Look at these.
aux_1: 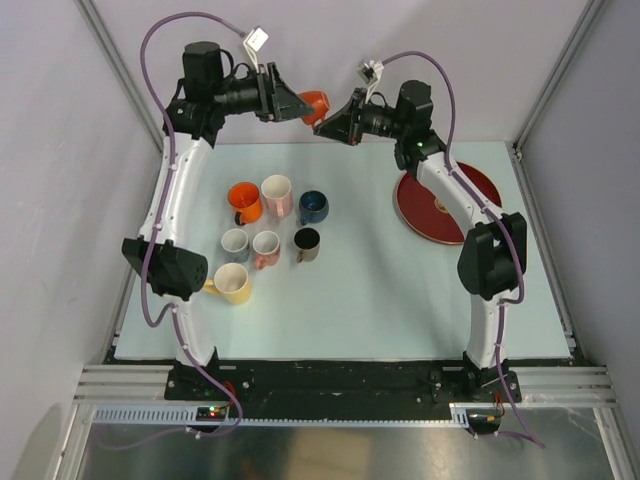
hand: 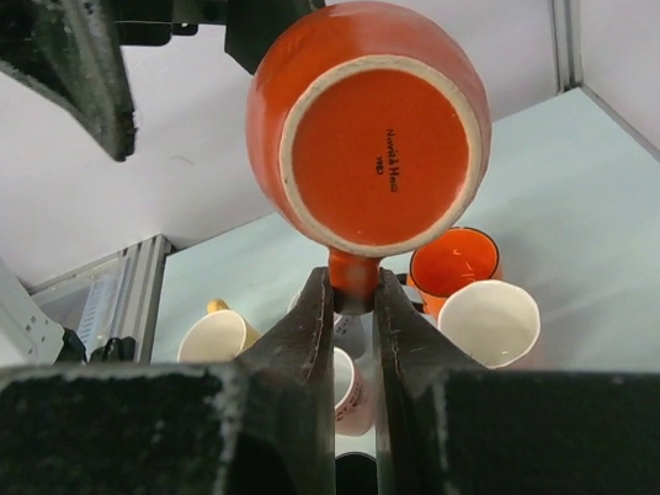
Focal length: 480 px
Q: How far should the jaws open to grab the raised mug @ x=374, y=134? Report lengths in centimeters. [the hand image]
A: 4.8 centimeters
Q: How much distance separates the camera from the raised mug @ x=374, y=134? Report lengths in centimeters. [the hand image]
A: 8.9 centimeters
